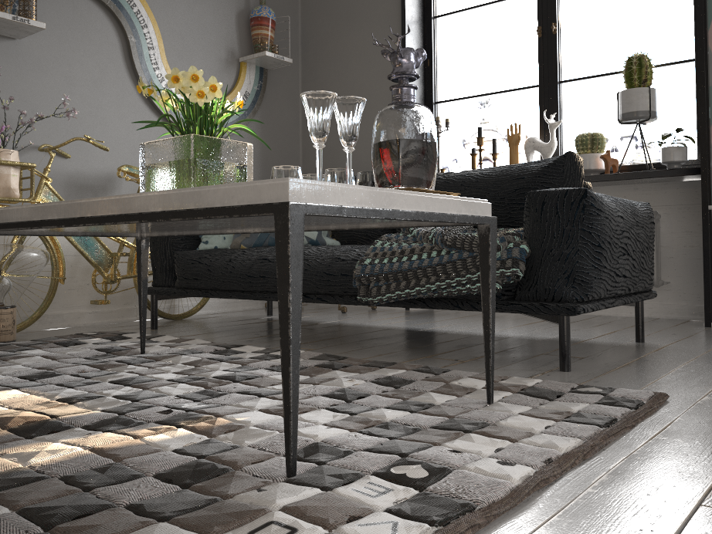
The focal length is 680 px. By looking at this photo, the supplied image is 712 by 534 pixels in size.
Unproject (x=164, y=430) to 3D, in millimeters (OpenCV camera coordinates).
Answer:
(-393, 335, 1424)

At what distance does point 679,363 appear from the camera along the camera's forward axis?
2.29 meters

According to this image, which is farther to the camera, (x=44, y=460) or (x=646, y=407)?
(x=646, y=407)

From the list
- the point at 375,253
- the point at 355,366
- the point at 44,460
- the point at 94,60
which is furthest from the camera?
the point at 94,60

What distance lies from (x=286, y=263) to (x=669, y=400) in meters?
1.17

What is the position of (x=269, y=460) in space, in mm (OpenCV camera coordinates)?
(-151, 338, 1216)

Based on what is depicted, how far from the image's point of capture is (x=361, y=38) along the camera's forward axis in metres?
4.71

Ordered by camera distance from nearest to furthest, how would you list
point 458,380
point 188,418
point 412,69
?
point 188,418 → point 412,69 → point 458,380

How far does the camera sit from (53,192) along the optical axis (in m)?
3.39

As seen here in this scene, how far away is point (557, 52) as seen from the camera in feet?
13.2

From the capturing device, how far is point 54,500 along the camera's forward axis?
1.01 meters

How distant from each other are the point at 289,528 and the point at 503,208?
2124mm

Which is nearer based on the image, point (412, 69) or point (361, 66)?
point (412, 69)

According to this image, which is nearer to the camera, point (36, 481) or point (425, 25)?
point (36, 481)

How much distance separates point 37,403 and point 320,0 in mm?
3986

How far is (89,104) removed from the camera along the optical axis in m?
3.74

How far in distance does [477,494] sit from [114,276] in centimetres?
298

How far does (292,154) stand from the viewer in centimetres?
501

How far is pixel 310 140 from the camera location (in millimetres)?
5023

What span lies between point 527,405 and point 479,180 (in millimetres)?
1469

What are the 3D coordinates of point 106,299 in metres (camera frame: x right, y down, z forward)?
(-1.33, 0.17, 3.68)

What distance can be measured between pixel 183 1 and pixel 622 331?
322 cm

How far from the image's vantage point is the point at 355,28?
4.74 m
